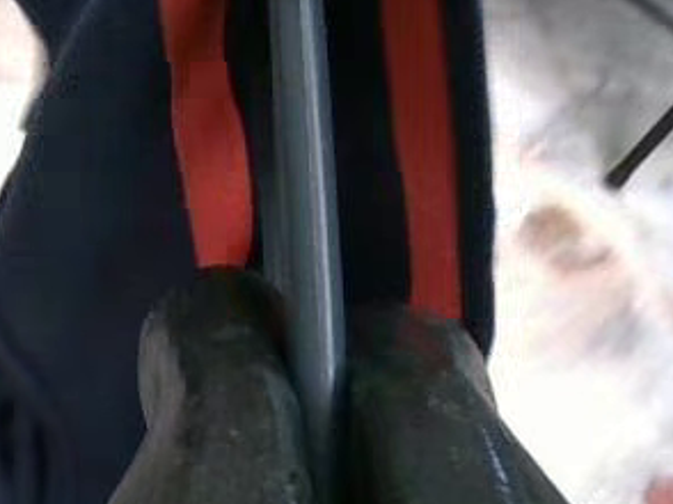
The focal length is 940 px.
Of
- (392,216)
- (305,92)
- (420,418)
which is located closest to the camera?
(420,418)

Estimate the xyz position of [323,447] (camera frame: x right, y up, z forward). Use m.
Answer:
(-0.001, -0.016, 0.073)

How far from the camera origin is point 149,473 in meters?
0.06

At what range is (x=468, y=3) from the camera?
98 millimetres

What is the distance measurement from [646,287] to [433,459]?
1153 millimetres

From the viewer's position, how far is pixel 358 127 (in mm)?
108

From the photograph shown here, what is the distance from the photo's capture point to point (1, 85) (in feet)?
3.26

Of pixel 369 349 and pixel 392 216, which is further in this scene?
pixel 392 216

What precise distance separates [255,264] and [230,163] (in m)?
0.01

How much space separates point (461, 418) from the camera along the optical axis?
0.223 ft

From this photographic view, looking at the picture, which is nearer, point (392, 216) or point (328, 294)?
point (328, 294)

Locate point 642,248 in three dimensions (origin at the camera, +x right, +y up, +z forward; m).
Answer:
(0.374, 0.003, 1.190)

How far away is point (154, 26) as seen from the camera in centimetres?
11.6

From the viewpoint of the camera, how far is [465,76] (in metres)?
0.10

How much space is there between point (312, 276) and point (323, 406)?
0.040 ft

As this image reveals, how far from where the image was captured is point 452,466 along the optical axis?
0.06m

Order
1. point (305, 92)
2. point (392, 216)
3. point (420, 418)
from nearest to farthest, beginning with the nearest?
point (420, 418) → point (305, 92) → point (392, 216)

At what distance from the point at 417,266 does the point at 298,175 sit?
1.28 inches

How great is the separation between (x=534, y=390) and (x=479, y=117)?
3.127ft

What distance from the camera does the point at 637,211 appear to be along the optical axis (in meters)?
1.22

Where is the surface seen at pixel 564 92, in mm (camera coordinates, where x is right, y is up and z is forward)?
(303, 213, 1294)

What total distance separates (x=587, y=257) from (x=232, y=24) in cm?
109.3
